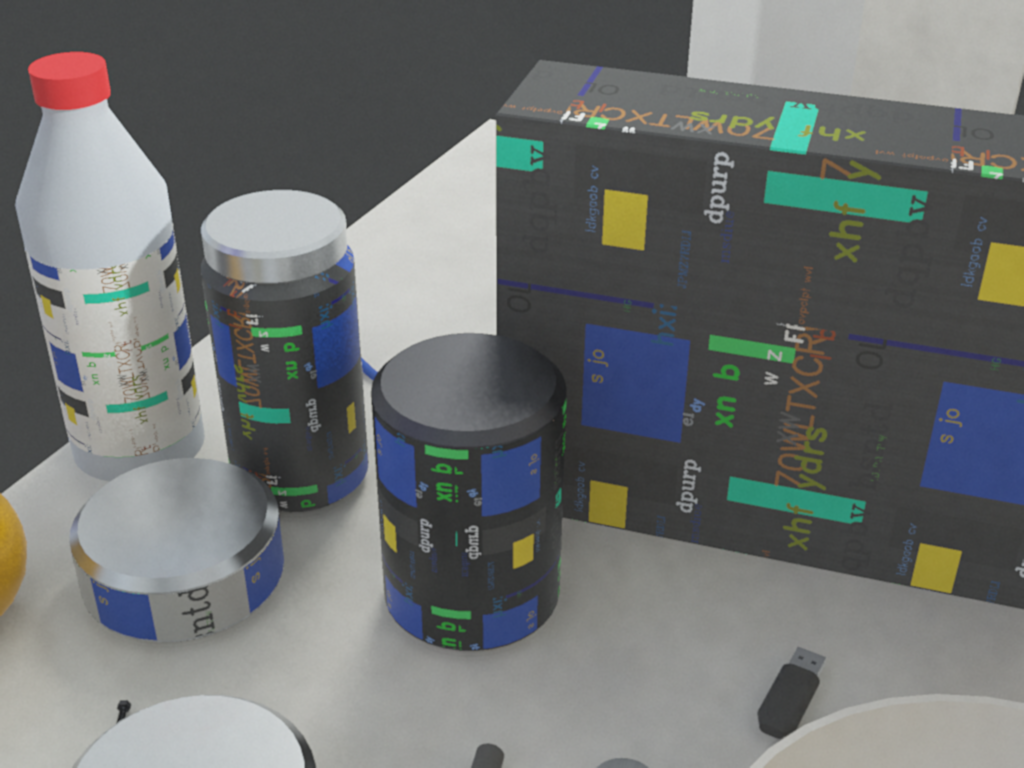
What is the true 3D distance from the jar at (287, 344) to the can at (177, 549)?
About 94 millimeters.
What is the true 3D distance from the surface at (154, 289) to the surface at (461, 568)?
About 192 millimeters.
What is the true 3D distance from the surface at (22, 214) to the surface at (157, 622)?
About 180 millimeters.
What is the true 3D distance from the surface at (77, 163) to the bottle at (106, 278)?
About 50 millimeters.
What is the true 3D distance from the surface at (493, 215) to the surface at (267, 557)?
About 366 millimeters.
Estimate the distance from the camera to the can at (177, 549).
532 millimeters from the camera.
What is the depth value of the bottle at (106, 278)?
Somewhere near 563 millimeters.
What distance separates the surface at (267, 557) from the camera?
Roughly 544 millimeters from the viewpoint.
